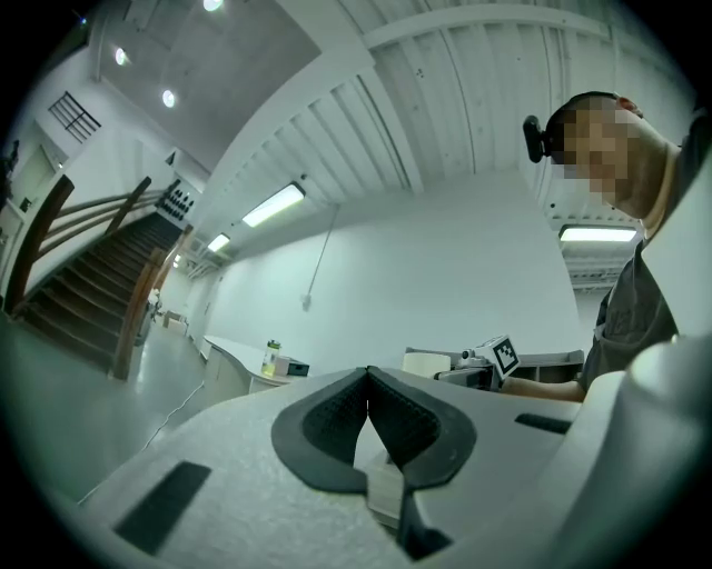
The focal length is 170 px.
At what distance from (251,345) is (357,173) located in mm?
2211

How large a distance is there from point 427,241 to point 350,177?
1101mm

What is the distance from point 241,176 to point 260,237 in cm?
142.1

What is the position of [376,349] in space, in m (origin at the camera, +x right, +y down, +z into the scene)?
(0.104, 0.415, 1.022)

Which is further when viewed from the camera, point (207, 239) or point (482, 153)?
point (207, 239)

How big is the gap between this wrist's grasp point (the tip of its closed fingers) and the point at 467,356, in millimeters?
303

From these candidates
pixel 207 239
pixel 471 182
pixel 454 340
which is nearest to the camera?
pixel 454 340

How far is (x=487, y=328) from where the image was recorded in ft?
2.50

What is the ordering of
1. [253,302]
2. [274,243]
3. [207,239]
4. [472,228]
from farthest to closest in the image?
[207,239] > [274,243] > [253,302] > [472,228]

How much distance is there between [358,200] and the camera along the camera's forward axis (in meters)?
1.83

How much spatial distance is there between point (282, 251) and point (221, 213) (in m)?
1.67

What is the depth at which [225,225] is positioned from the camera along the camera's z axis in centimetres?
273.5

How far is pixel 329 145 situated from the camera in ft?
4.25

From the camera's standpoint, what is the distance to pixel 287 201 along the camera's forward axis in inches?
61.88

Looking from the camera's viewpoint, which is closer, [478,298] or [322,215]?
[478,298]

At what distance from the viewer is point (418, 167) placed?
1.35 meters

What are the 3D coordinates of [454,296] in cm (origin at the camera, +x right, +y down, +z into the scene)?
(56.2, 7.1, 92.7)

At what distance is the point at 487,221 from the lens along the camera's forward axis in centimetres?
99.1

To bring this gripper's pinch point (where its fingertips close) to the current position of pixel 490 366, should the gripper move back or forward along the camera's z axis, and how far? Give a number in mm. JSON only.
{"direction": "forward", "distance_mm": 120}

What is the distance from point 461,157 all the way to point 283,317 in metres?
2.25

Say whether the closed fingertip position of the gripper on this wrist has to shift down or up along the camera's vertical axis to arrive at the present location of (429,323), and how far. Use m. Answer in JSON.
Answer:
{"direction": "down", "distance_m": 0.181}

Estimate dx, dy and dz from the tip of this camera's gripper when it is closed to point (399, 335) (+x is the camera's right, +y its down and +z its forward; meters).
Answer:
(0.236, 0.260, 0.884)

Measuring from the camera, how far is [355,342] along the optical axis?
111.0cm

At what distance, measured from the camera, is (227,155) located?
3.888 feet

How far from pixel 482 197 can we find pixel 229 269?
14.971 ft

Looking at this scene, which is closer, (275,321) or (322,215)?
(275,321)

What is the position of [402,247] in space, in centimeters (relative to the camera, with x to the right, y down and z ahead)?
(32.5, -28.7, 126.3)
